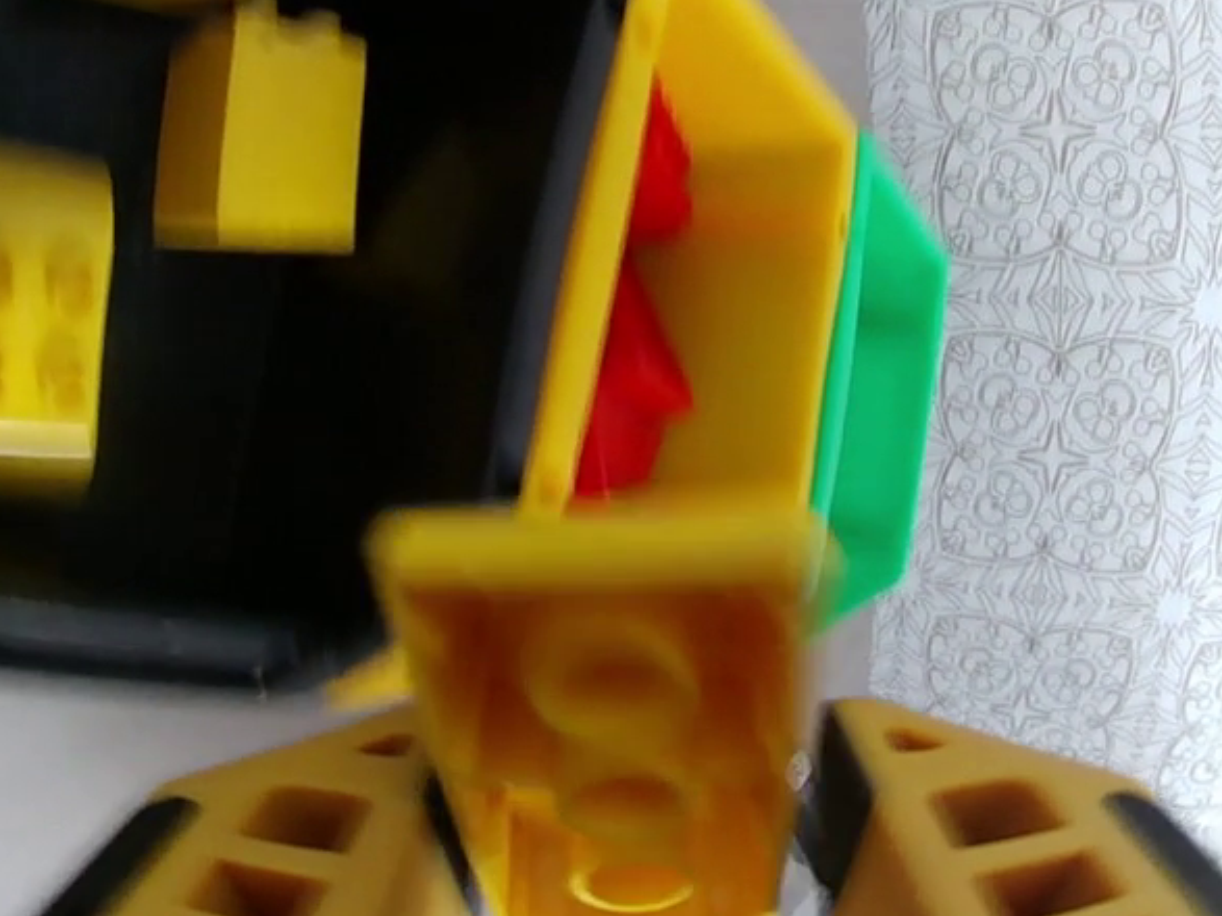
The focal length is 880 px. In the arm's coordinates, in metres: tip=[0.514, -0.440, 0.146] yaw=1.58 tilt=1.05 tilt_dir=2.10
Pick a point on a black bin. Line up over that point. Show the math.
Black bin: at (386, 398)
Going straight down, the gripper lands at: (232, 597)
Gap right in the image ≈ 0.029 m
Gap up in the image ≈ 0.034 m
Image right, in the arm's axes = (cos(yaw), sin(yaw)) = (cos(1.58), sin(1.58)) = (-0.009, 1.000)
Image up, in the arm's axes = (-sin(yaw), cos(yaw)) = (-1.000, -0.009)
Move = gap right * image right + gap up * image up = 0.029 * (-0.009, 1.000) + 0.034 * (-1.000, -0.009) = (-0.034, 0.029) m
Target = tip + move = (0.514, -0.440) + (-0.034, 0.029) = (0.480, -0.411) m
Length of the move = sqrt((-0.034)^2 + 0.029^2) = 0.045 m
Lined up already (within 0.02 m)? 0.045 >= 0.02, so no
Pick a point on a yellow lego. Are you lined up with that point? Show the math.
Yellow lego: at (602, 733)
Going straight down, the gripper lands at: (232, 597)
Gap right in the image ≈ -0.026 m (as if seen from straight overhead; perspective puts the point's pixel right of the landing spot)
Gap up in the image ≈ 0.018 m (as if seen from straight overhead; perspective puts the point's pixel below the landing spot)
Image right, in the arm's axes = (cos(yaw), sin(yaw)) = (cos(1.58), sin(1.58)) = (-0.009, 1.000)
Image up, in the arm's axes = (-sin(yaw), cos(yaw)) = (-1.000, -0.009)
Move = gap right * image right + gap up * image up = -0.026 * (-0.009, 1.000) + 0.018 * (-1.000, -0.009) = (-0.018, -0.026) m
Target = tip + move = (0.514, -0.440) + (-0.018, -0.026) = (0.496, -0.466) m
Length of the move = sqrt((-0.018)^2 + (-0.026)^2) = 0.032 m
Lined up (within 0.02 m)? 0.032 >= 0.02, so no
